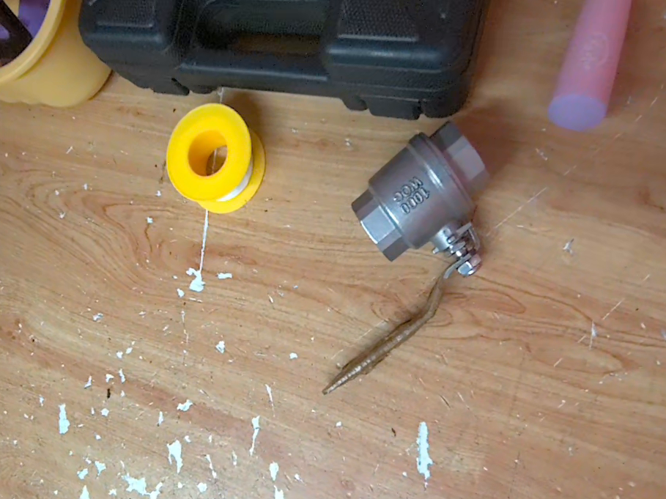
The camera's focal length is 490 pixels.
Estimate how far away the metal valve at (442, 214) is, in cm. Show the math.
True size ≈ 6.5 cm
Opposite edges: (390, 160), (479, 252)
Size in pixels = sqrt((479 - 390)^2 + (252 - 160)^2) = 128 px
Depth = focal length * true size / size in pixels = 490 * 6.5 / 128 = 24.9 cm
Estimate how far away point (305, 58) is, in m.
0.266
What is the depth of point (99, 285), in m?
0.357
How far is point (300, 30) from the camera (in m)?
0.301
